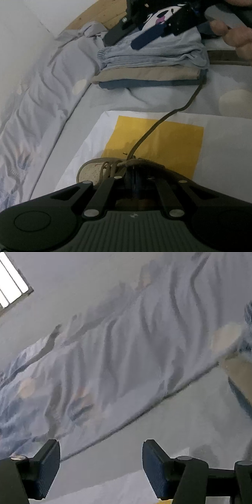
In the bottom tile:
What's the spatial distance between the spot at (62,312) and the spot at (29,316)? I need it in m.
0.179 metres
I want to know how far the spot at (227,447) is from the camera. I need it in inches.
14.0 inches
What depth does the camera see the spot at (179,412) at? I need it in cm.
53.1 centimetres
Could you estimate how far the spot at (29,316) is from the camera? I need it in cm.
131.9 centimetres
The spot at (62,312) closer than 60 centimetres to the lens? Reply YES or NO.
NO
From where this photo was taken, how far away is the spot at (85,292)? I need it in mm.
1280 millimetres
